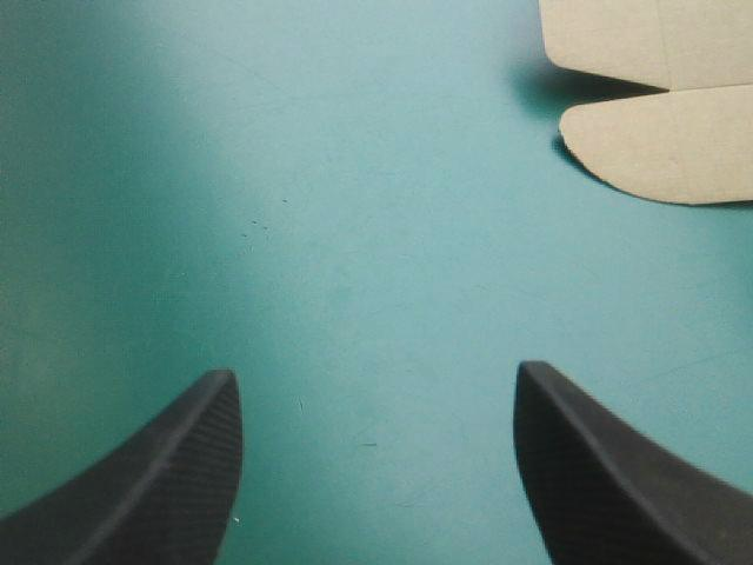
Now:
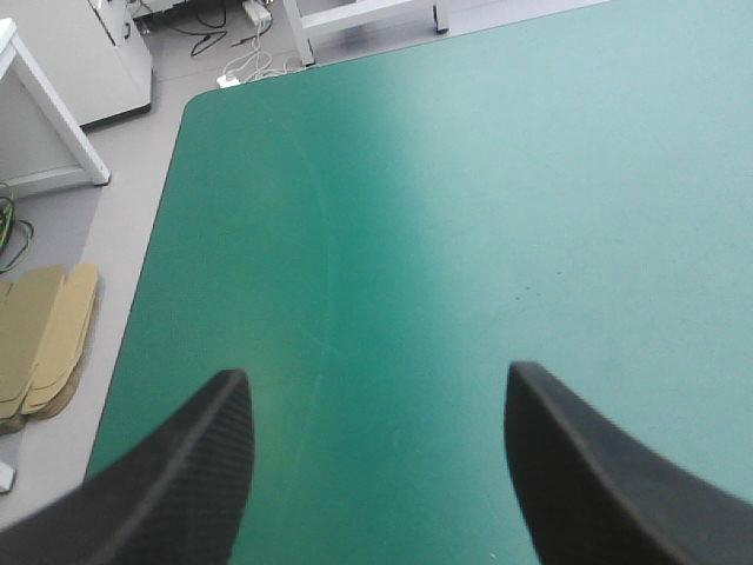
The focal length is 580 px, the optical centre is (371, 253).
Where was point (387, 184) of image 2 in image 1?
[81, 113]
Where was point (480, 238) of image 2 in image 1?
[199, 170]
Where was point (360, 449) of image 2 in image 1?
[79, 440]
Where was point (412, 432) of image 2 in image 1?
[139, 407]
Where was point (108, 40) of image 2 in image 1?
out of view
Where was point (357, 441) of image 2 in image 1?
[74, 433]
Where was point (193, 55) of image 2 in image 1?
out of view
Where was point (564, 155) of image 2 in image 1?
[282, 66]
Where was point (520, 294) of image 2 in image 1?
[247, 230]
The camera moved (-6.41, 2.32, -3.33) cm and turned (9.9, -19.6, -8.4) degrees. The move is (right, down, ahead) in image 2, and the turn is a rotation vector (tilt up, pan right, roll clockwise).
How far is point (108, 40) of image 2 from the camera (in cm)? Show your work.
Same point in image 1: out of view, so can't triangulate
Depth by eye ~ 193.4 cm
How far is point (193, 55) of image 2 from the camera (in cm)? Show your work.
Same point in image 1: out of view, so can't triangulate
Depth by eye ~ 247.6 cm
